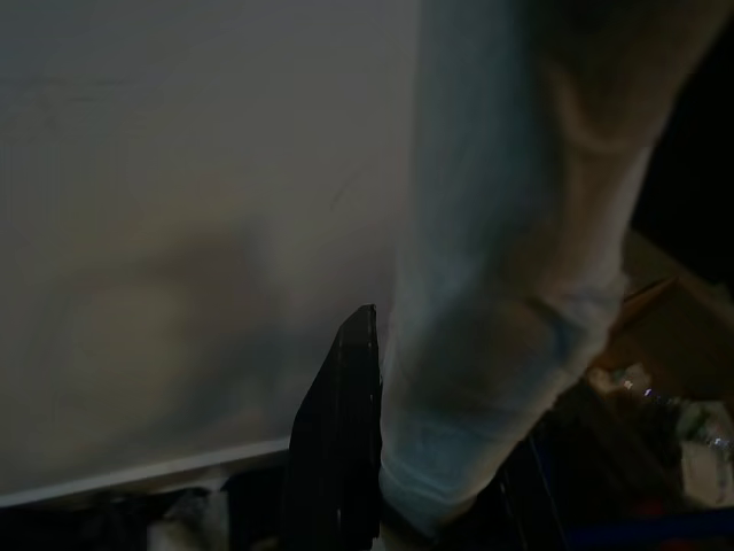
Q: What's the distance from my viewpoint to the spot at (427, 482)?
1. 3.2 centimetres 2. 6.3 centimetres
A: 2
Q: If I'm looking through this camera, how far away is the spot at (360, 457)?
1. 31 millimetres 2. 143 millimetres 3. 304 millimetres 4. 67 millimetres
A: 4
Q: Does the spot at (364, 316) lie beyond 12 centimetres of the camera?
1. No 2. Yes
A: 1
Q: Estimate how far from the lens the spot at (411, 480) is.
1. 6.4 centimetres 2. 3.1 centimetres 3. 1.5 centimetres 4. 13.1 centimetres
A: 1
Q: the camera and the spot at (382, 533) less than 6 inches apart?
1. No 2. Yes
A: 2
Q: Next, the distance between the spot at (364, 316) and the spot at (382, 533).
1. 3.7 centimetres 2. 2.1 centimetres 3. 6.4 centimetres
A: 1
